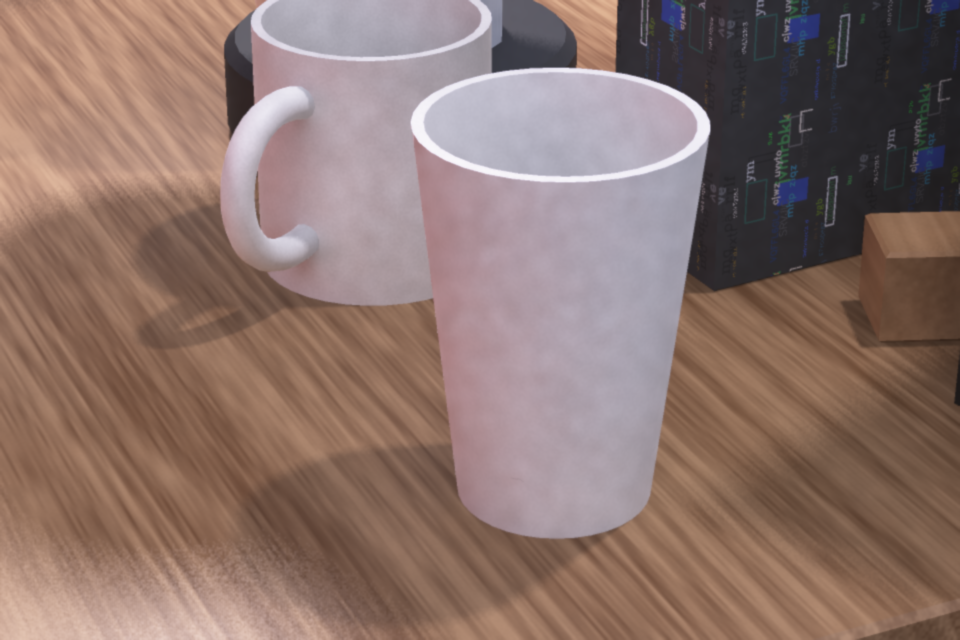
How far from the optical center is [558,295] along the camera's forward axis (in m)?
0.559

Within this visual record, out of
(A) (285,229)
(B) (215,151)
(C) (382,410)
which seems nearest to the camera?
(C) (382,410)

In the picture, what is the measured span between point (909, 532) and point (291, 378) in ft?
0.608

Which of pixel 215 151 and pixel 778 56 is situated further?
pixel 215 151

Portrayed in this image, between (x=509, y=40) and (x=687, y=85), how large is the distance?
0.128m

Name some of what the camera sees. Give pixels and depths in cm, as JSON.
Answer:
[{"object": "mug", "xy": [344, 141], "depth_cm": 69.3}]

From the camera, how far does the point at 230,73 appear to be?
2.677 ft

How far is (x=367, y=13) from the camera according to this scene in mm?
748

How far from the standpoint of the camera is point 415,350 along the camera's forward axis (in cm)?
69.1

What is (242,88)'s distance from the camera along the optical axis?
2.649ft

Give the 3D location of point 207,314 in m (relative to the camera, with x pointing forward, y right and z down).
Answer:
(0.712, -0.083, -0.002)

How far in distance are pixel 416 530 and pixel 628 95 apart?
125mm

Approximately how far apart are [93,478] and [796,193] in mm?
240

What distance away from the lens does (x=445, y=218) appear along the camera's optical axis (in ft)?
1.849

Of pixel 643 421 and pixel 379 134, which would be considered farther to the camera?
pixel 379 134

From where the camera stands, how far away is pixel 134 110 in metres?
0.859

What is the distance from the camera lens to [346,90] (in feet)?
2.249

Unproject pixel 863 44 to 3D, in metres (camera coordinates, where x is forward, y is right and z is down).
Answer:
(0.714, 0.118, -0.084)
